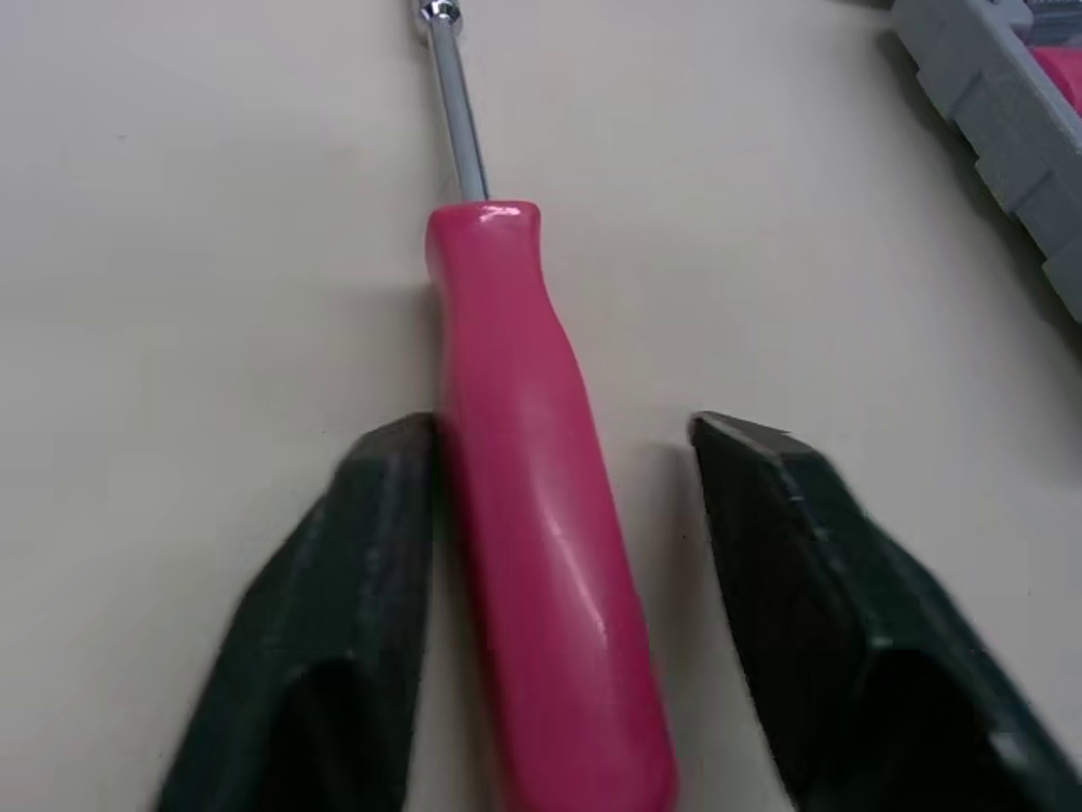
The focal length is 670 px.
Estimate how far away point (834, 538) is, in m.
0.067
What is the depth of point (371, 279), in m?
0.117
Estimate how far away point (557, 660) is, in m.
0.076
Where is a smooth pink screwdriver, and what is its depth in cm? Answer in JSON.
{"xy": [572, 689], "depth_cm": 7.4}
